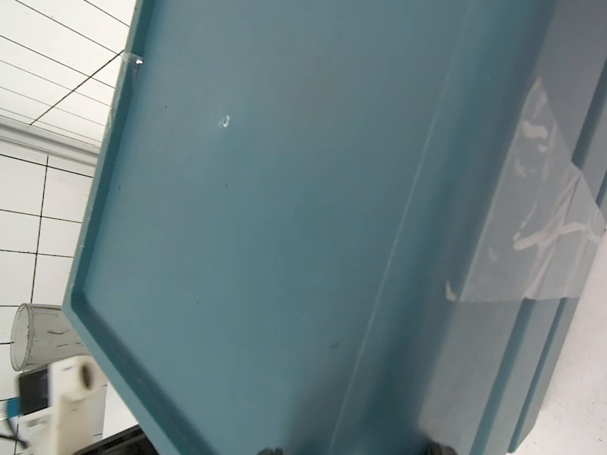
Prompt: How far back from the lens is the surface at (305, 301)?
Response: 10.0 centimetres.

Prompt: How far into the scene is the teal drawer cabinet at (295, 176), counting from the camera?
Response: 11.0 centimetres.

Prompt: Distance of the surface at (142, 271) from the lens?
Response: 16.3 centimetres.

Prompt: Can you tell if the surface at (172, 433) is closer to the camera than the surface at (398, 25)?
Response: No.

Prompt: distance camera the surface at (461, 178)
Response: 6.9 centimetres.

Prompt: what depth is the surface at (490, 407) at
Response: 12.0 centimetres.

Prompt: How much distance lies between the teal drawer cabinet at (295, 176) and the surface at (172, 433), point to point?
Response: 8.7 centimetres.

